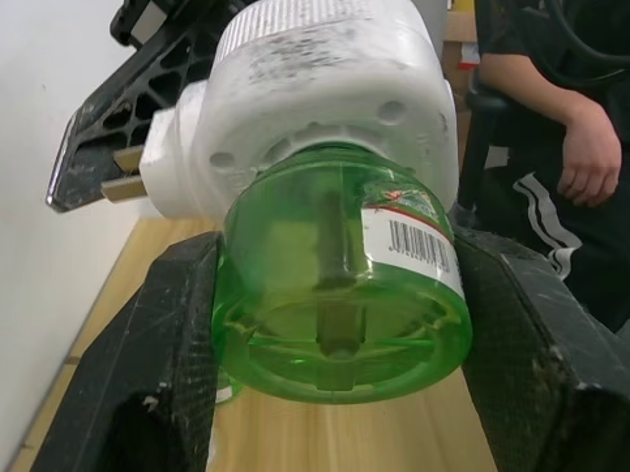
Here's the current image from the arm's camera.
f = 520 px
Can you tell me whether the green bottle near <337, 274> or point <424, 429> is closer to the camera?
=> The green bottle near <337, 274>.
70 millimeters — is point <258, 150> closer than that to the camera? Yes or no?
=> No.
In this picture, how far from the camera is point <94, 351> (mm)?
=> Approximately 63 millimeters.
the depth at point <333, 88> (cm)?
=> Approximately 9.0 centimeters.
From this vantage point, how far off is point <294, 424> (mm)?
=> Approximately 336 millimeters.
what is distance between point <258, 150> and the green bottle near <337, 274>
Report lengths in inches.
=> Approximately 1.5 inches.
